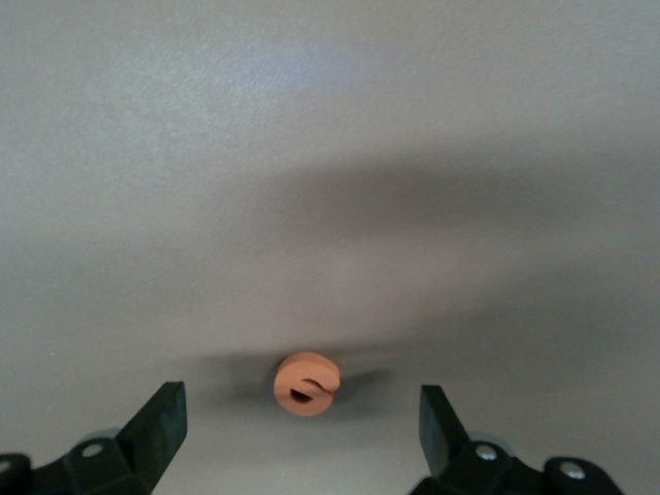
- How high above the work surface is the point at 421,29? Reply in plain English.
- Relative to the work surface, the height of the point at 421,29 is 0.0 centimetres.
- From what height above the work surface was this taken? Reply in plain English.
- The camera is 15.1 centimetres above the work surface.
